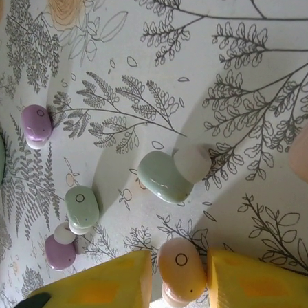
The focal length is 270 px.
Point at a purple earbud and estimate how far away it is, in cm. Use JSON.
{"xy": [37, 125], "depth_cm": 15.5}
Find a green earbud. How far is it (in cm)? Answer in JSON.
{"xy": [163, 175], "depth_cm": 8.8}
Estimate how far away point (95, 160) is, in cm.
13.6
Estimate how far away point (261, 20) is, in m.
0.075
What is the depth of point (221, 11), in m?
0.083
